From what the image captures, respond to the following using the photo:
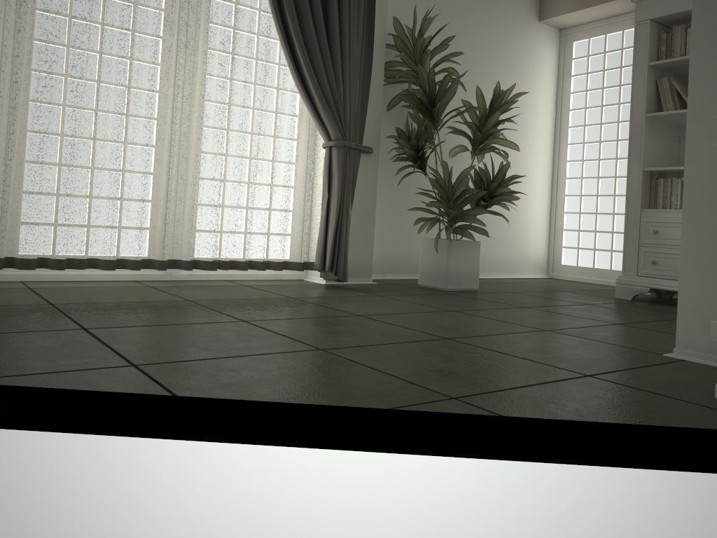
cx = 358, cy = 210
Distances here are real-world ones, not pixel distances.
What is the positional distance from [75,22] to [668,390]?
3142 mm

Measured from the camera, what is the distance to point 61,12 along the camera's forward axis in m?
3.17

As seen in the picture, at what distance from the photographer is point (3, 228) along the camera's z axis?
302cm

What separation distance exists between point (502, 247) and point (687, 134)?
3.50m

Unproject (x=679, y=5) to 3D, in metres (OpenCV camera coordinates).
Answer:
(2.22, -1.41, 4.27)

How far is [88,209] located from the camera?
10.8 ft

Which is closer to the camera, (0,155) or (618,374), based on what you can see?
(618,374)

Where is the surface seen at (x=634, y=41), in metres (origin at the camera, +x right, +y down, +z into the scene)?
(2.02, -1.23, 4.51)

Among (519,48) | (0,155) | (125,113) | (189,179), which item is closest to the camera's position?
(0,155)

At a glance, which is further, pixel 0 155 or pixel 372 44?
pixel 372 44

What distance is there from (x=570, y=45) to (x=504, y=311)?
3.78m

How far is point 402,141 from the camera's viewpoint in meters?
4.43

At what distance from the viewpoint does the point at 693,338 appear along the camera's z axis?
2.28m

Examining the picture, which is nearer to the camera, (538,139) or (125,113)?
(125,113)

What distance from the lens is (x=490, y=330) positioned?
2.68 metres

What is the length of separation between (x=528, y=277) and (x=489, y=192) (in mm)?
1866

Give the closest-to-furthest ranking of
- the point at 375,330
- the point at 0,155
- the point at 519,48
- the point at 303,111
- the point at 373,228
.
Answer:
the point at 375,330
the point at 0,155
the point at 303,111
the point at 373,228
the point at 519,48

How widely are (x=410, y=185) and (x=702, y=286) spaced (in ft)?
9.82

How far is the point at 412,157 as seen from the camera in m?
4.52

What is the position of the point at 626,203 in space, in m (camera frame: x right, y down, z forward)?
(1.94, -0.05, 4.49)

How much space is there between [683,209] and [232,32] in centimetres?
265

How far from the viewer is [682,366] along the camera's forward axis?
2.14 meters

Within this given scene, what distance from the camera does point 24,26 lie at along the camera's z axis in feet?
10.1
